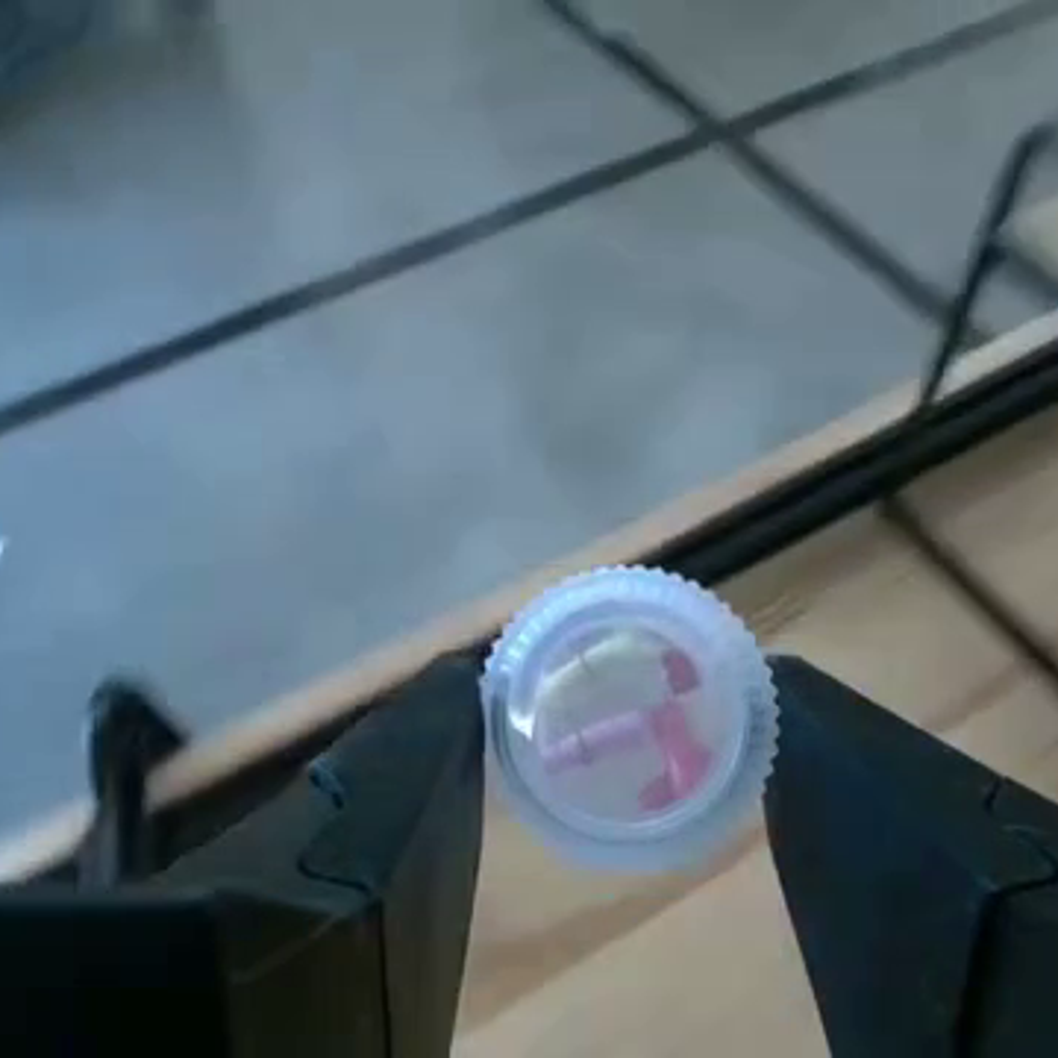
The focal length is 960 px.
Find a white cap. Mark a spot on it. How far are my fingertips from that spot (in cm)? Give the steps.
Where the fingertips would meet: at (638, 703), depth ≈ 11.0 cm
White cap: at (633, 703), depth ≈ 10.1 cm
Ahead = object depth - fingertip depth = 10.1 - 11.0 = -0.9 cm
Right of the fingertips ≈ -0.1 cm
Down from the fingertips ≈ -0.1 cm
Straight-line distance = √(ahead² + right² + down²) = √((-0.9)² + (-0.1)² + (-0.1)²) = 0.9 cm
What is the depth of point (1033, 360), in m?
0.434
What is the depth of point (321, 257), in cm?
189.0
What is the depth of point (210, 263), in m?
1.896
